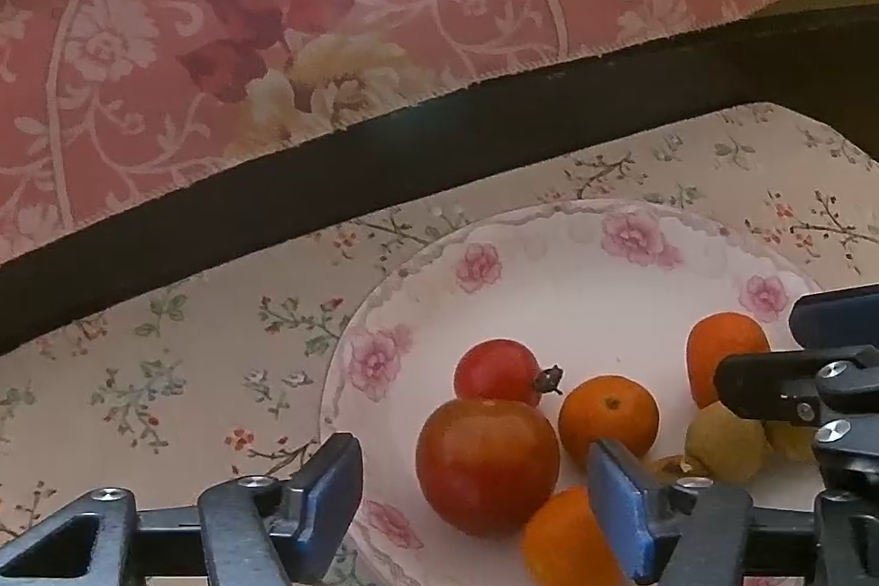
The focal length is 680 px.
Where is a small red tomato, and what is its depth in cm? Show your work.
Location: (498, 368)
Opposite edges: (457, 366), (560, 376)
Size in the image = √((560 - 457)² + (376 - 366)²) = 103 px
True size ≈ 3.4 cm
Depth = focal length × true size / size in the image = 680 × 3.4 / 103 = 22.4 cm
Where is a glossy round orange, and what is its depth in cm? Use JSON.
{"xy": [563, 546], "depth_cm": 17.1}
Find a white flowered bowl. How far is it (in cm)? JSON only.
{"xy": [603, 286], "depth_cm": 26.8}
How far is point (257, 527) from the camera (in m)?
0.090
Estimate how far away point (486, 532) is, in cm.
19.0
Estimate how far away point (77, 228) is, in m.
0.265
